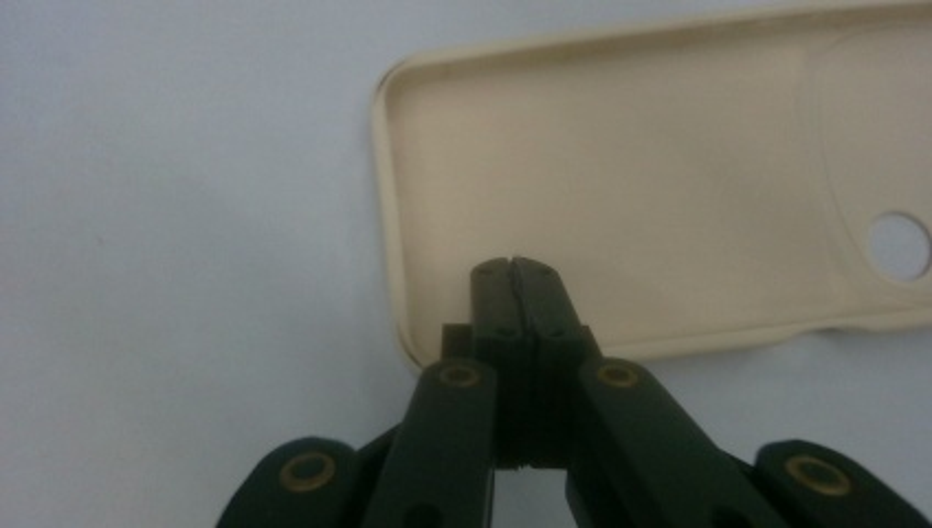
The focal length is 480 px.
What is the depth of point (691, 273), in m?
0.094
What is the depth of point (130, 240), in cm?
12.6
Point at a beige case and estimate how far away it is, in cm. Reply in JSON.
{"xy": [680, 159], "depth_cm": 9.7}
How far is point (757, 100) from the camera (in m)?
0.098
